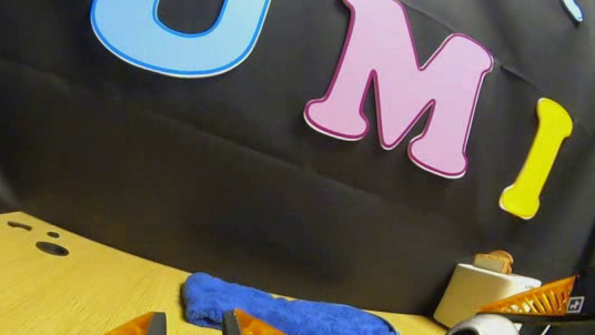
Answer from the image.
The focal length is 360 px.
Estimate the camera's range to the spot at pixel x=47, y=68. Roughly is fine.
~47 cm

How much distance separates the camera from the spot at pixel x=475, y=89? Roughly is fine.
~67 cm

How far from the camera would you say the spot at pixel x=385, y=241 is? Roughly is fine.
~68 cm

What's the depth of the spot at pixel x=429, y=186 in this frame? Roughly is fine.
~68 cm

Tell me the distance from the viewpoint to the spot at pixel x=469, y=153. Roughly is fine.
~68 cm

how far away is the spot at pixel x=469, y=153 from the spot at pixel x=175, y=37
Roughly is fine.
~62 cm

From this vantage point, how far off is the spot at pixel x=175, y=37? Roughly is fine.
~52 cm

